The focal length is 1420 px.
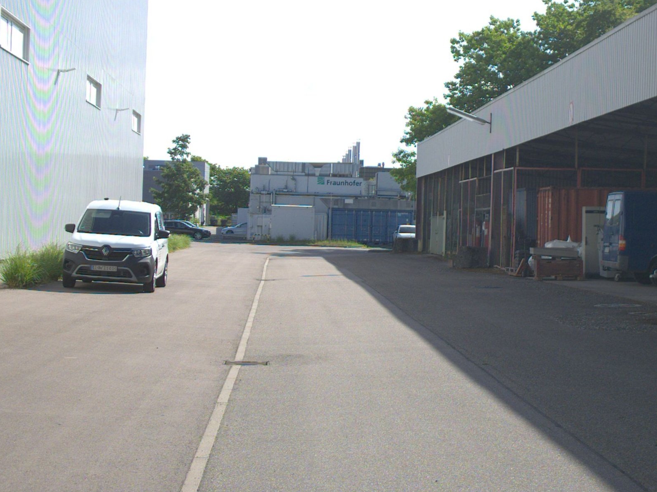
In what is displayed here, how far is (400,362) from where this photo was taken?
1561 cm

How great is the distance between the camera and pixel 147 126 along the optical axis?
2771 inches

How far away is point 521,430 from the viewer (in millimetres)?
10418

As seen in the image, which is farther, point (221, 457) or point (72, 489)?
point (221, 457)

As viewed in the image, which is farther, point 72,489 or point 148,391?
point 148,391

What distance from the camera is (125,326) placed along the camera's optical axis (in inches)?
763

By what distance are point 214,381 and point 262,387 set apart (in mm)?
584

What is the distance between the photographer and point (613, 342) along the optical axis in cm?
1809

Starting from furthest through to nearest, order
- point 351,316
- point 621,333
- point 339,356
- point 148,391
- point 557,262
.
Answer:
1. point 557,262
2. point 351,316
3. point 621,333
4. point 339,356
5. point 148,391

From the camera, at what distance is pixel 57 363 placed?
1452 cm

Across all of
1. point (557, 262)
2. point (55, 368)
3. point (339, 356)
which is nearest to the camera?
point (55, 368)

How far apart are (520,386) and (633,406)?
1.65 m

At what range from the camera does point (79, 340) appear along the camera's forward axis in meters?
17.1

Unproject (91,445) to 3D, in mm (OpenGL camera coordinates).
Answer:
(-1572, -1322, -9436)

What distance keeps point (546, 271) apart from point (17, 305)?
69.4ft

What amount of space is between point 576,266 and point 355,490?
30.0 meters

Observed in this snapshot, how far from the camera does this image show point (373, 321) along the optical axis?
21701 mm

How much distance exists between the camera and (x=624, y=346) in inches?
686

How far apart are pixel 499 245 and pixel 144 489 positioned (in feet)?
131

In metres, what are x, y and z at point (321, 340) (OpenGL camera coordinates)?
(-0.10, -1.23, -18.69)

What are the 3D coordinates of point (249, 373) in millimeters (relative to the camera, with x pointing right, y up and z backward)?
(-820, -1318, -14747)

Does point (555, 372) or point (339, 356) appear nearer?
point (555, 372)

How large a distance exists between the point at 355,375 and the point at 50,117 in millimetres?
29235
